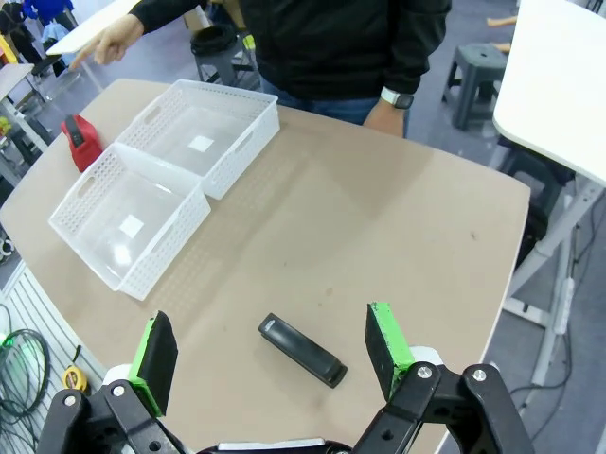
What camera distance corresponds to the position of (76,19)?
9.393ft

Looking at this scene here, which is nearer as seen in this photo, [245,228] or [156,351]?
[156,351]

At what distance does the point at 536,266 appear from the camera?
910mm

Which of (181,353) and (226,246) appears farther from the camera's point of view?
(226,246)

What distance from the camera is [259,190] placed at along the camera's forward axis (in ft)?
1.875

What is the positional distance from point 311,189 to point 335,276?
6.24 inches

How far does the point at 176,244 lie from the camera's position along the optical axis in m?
0.519

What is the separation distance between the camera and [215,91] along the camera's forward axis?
65.4cm

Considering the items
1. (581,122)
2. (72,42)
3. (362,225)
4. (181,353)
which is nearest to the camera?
(181,353)

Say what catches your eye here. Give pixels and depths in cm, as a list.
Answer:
- stapler [301, 350]: 38.5 cm

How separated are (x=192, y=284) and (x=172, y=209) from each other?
158 mm

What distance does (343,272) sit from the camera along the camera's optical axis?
469 millimetres

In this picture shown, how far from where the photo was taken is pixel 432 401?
9.3 centimetres

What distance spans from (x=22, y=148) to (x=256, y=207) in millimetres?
3075

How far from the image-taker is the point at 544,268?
129.8 centimetres

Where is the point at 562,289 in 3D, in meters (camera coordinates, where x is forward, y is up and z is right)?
(1.174, -0.241, 1.128)

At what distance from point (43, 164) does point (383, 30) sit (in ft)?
3.147

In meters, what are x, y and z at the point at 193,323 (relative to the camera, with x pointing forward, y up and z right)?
(0.467, -0.128, -0.158)
